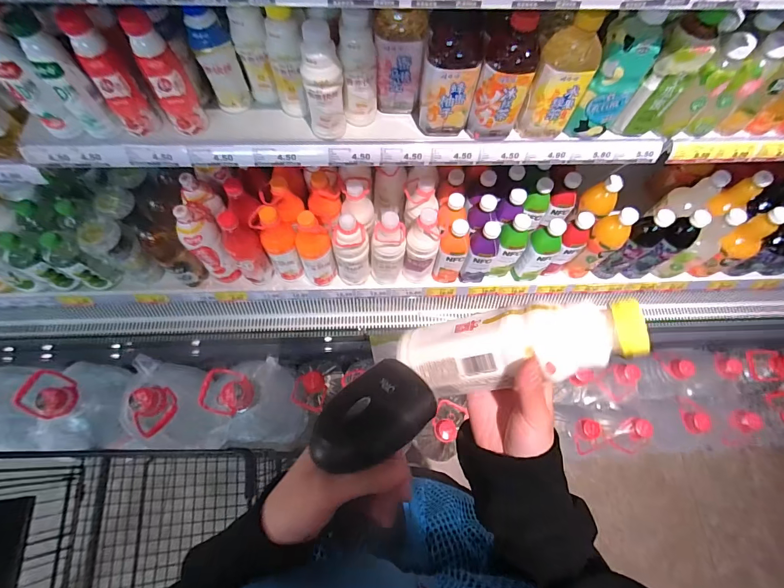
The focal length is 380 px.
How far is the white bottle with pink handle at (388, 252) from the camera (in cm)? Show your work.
Endpoints: (389, 210), (386, 284)
Actual span ~ 19.9 cm
Span in the image = sqrt((389 - 386)**2 + (284 - 210)**2) = 74 px
Distance = focal length * actual span / span in the image = 380 * 19.9 / 74 = 102.2 cm
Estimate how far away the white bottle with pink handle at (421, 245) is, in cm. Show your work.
Endpoints: (427, 207), (414, 283)
Actual span ~ 20.6 cm
Span in the image = sqrt((427 - 414)**2 + (283 - 207)**2) = 77 px
Distance = focal length * actual span / span in the image = 380 * 20.6 / 77 = 101.7 cm
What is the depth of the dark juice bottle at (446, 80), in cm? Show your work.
Endpoints: (459, 10), (442, 136)
Actual span ~ 22.2 cm
Span in the image = sqrt((459 - 442)**2 + (136 - 10)**2) = 127 px
Distance = focal length * actual span / span in the image = 380 * 22.2 / 127 = 66.4 cm
